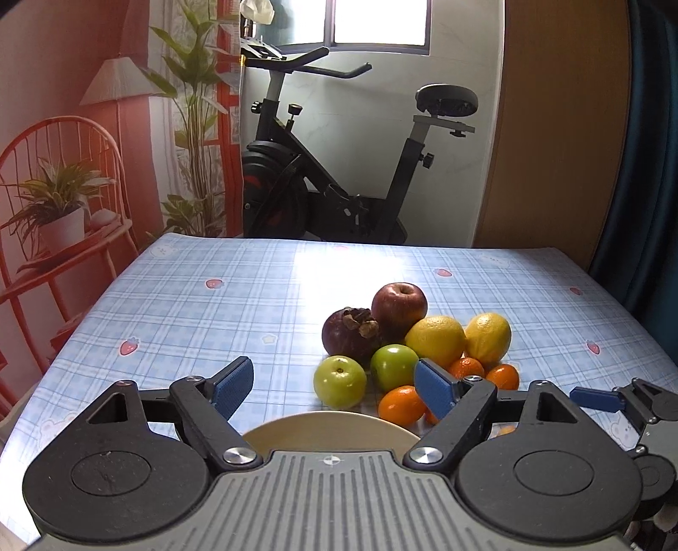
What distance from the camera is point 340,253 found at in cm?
52.8

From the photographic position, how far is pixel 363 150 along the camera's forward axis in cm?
129.7

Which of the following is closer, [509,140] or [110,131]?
[509,140]

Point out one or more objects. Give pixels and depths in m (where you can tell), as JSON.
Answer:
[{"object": "exercise bike", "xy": [311, 166], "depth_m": 1.120}, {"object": "wooden panel", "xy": [551, 126], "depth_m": 0.488}, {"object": "dark blue curtain", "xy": [648, 169]}]

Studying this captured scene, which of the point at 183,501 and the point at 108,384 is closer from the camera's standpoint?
the point at 183,501

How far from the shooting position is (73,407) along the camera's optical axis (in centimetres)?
23.2

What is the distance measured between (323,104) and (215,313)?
1.220m

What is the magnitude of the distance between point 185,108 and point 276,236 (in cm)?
66.4

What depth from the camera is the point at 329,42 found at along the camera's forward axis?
117.9cm

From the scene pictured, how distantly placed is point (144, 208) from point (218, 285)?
0.585 metres

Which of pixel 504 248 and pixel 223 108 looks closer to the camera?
pixel 504 248

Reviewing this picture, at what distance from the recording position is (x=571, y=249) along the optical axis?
1.945ft

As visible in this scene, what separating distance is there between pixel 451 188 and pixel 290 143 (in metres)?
0.685

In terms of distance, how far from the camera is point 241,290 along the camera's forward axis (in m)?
0.424

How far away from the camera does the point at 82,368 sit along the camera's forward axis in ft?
0.911

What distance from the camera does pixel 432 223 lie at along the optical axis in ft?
4.391

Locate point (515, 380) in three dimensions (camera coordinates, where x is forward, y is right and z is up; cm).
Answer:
(26.4, 17.9, -9.0)

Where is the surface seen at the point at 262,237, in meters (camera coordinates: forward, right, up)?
(1.342, -0.298, 0.220)
